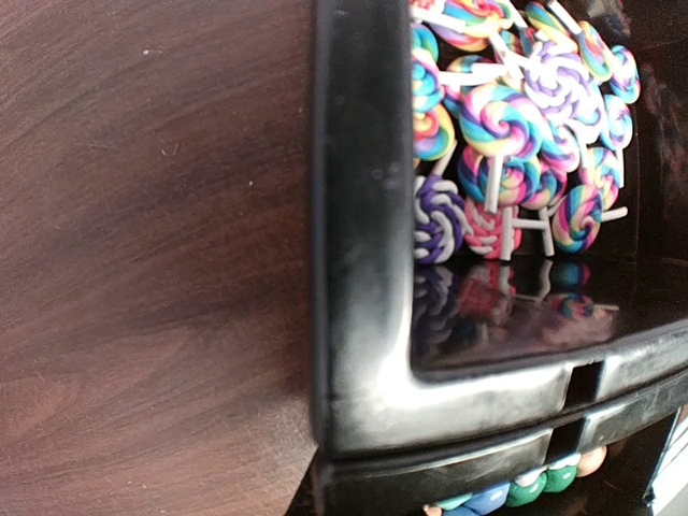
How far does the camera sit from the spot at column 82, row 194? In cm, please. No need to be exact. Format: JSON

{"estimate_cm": 14}

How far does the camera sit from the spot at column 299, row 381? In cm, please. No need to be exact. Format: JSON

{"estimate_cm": 17}

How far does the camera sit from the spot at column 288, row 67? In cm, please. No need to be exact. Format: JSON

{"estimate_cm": 15}

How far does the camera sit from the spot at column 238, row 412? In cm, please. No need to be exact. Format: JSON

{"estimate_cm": 16}

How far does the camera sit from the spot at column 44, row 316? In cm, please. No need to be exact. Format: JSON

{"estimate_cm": 14}

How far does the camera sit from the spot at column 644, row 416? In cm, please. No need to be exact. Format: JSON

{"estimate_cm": 6}

